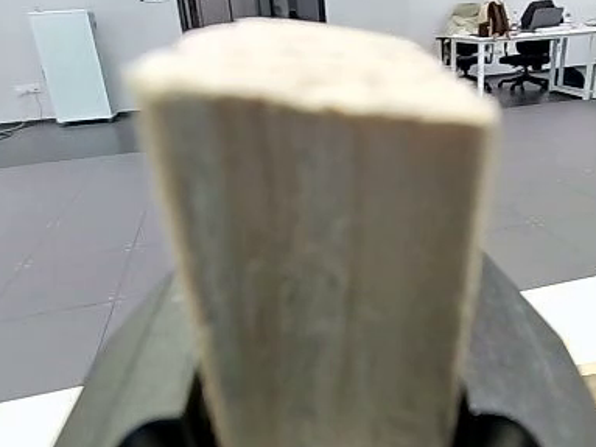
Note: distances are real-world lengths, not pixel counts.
The distance of pixel column 210, row 179 from pixel column 511, row 349 is about 4.3 cm.
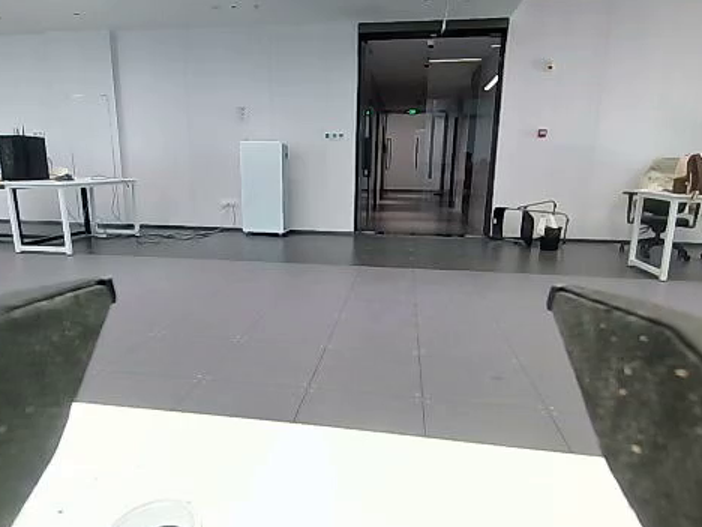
The distance of pixel column 345, row 517 from pixel column 182, row 422 is about 17.6 cm.
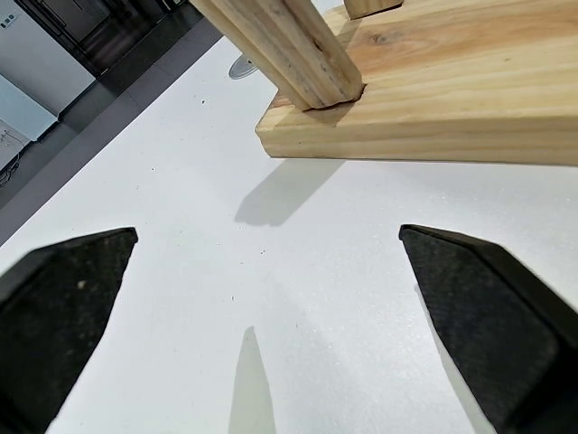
The distance of pixel column 528, row 245 from pixel column 535, row 69 is about 7.1 cm.
